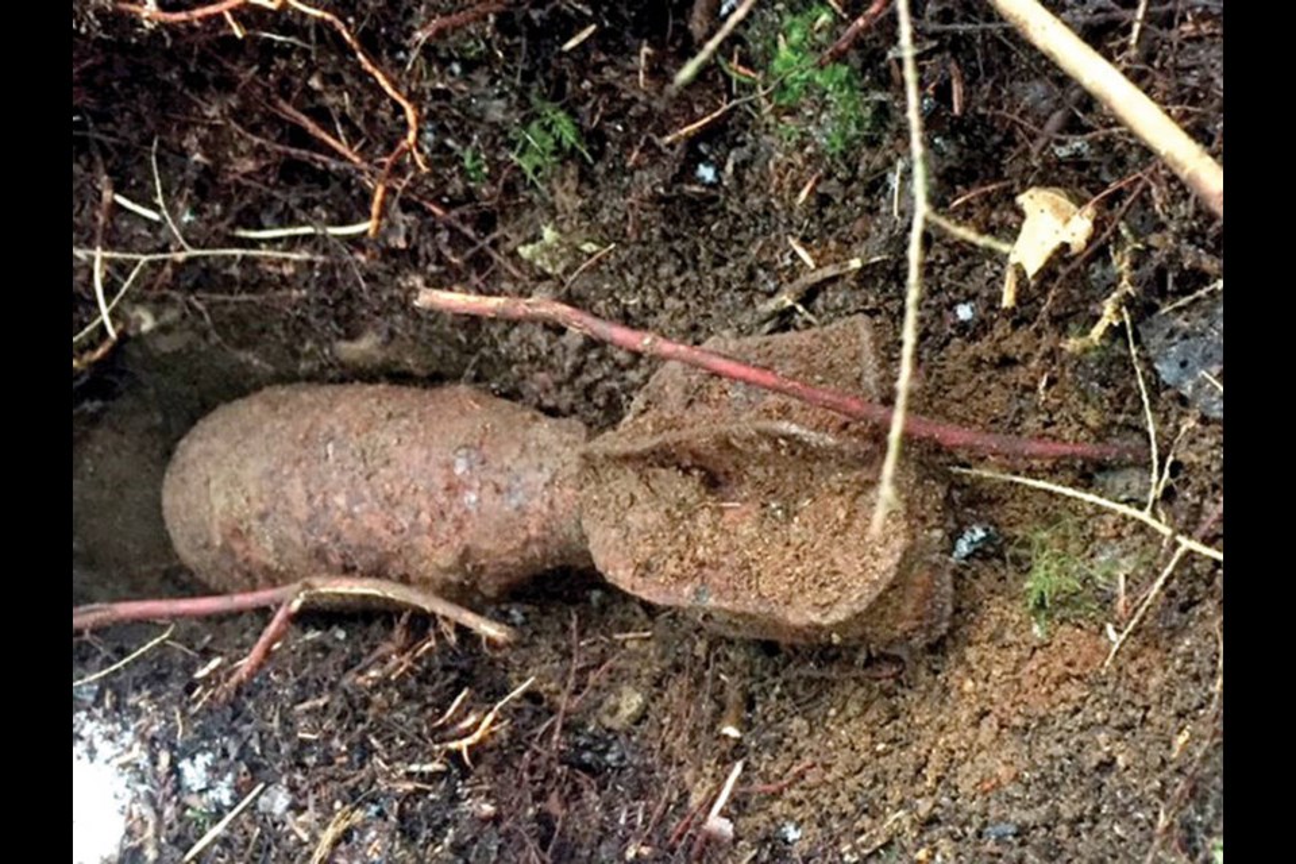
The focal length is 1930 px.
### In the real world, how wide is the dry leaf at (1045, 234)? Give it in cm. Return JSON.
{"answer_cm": 2.3}

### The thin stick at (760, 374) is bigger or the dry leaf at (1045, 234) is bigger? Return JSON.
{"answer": "thin stick"}

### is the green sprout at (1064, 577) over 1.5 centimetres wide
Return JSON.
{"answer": true}

